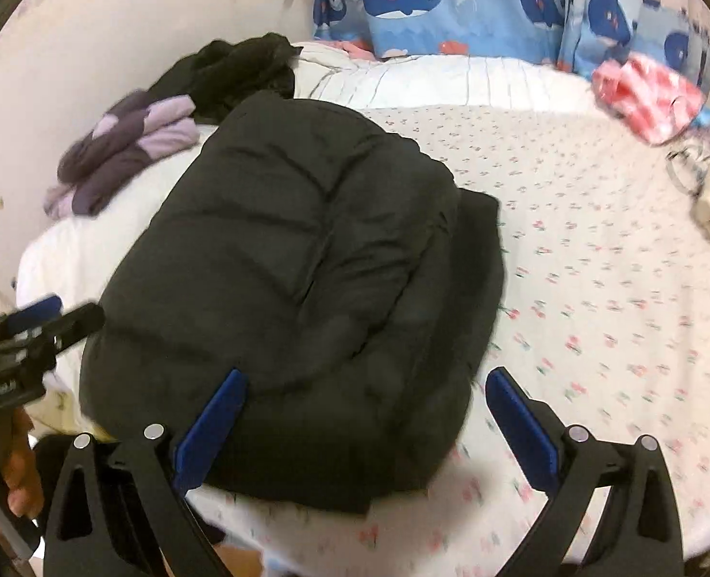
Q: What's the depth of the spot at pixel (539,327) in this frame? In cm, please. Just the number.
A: 21.7
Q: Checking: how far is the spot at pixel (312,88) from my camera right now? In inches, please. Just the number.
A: 27.5
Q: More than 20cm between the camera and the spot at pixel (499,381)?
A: no
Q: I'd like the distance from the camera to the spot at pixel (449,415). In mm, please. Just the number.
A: 141
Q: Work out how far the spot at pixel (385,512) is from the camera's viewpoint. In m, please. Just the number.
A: 0.155
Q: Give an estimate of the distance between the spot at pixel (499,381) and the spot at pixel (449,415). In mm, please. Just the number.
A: 56
